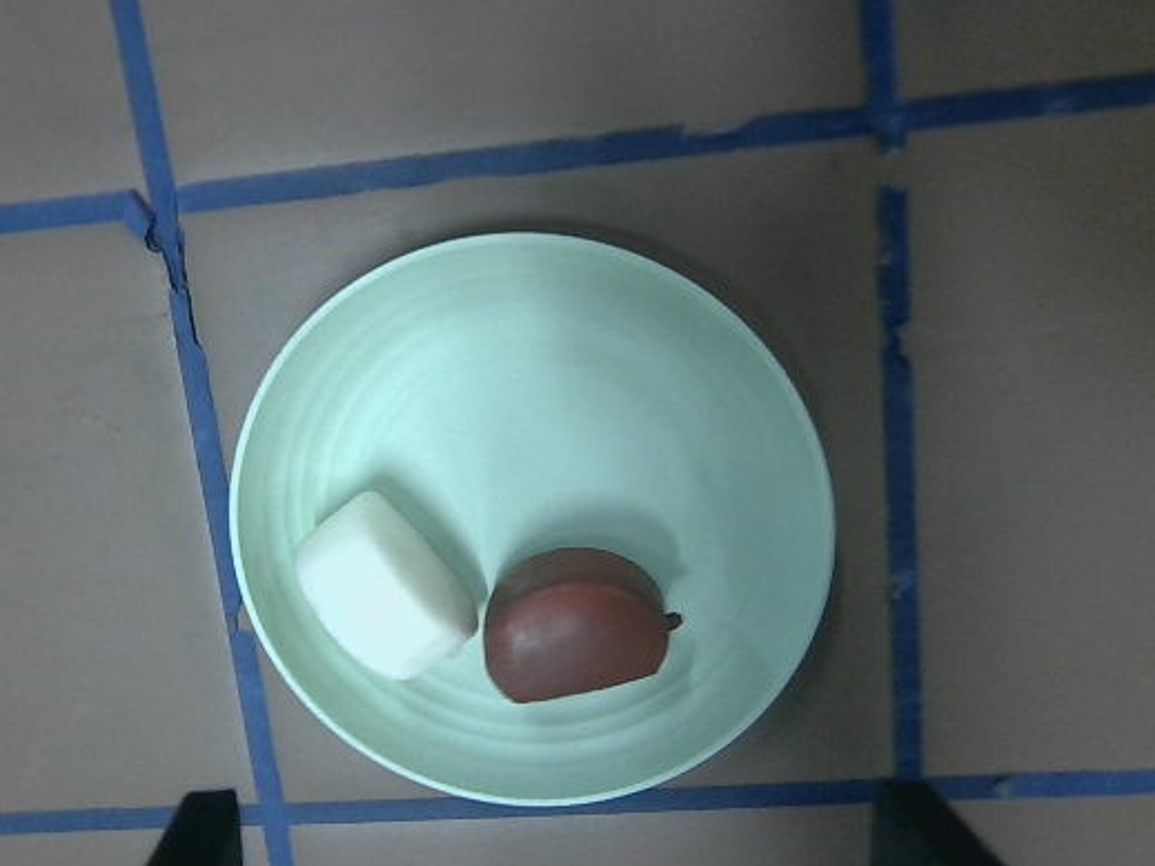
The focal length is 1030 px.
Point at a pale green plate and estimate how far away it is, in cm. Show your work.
Position in the image: (539, 390)
Endpoints: (232, 518), (833, 518)
Size in the image = 833 - 232 = 601 px
True size ≈ 19.9 cm
Distance from the camera = focal length * true size / size in the image = 1030 * 19.9 / 601 = 34.1 cm
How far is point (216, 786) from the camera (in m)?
0.41
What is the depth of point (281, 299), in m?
0.36
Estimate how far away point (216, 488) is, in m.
0.38
